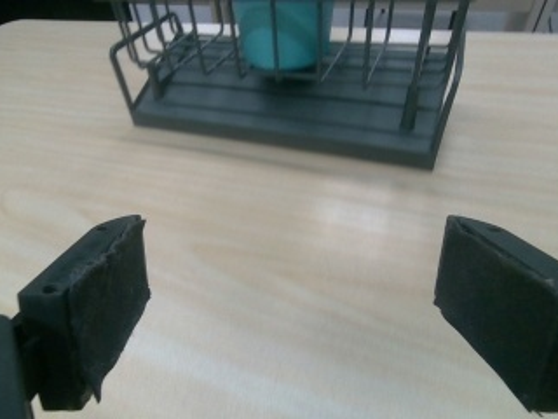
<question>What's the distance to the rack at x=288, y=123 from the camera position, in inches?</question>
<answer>10.4</answer>
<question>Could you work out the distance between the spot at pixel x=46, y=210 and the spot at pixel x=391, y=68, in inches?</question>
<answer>10.0</answer>
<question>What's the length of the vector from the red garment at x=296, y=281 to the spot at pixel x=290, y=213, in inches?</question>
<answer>No red garment in this image.</answer>
